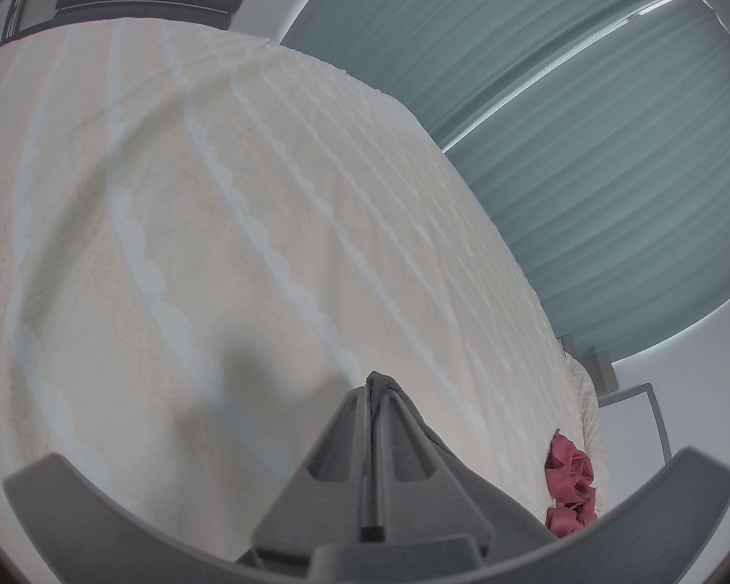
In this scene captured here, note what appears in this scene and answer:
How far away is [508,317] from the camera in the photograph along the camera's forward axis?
458 millimetres

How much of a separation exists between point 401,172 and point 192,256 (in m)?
0.370

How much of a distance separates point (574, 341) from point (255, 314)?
1.847 meters

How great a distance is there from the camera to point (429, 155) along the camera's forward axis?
2.024ft

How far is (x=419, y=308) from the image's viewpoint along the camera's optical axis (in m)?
0.241

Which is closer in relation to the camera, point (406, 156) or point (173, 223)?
point (173, 223)

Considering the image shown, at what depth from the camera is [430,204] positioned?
410 mm

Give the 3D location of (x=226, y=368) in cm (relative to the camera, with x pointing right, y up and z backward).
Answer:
(-7.2, -4.1, -10.7)

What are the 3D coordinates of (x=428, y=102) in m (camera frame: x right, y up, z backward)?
(0.347, 1.035, -0.981)

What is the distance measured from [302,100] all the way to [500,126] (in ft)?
3.721

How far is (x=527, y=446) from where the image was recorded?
29.5 cm

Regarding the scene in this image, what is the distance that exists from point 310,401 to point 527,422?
416mm

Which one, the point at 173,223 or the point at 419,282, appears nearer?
the point at 173,223

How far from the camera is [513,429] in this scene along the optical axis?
281 mm

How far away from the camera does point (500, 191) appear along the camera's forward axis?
41.14 inches

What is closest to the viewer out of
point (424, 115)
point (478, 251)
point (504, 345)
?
point (504, 345)

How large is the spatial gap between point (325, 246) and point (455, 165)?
1243mm

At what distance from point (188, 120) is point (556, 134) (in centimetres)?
140.4

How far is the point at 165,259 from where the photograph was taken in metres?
0.103

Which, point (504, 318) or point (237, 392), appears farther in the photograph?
point (504, 318)

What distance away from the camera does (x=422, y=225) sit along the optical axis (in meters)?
0.336

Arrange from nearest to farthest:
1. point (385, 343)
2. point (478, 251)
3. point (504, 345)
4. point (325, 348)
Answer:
point (325, 348)
point (385, 343)
point (504, 345)
point (478, 251)

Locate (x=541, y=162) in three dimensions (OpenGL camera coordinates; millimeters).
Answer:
(895, 638, -861)
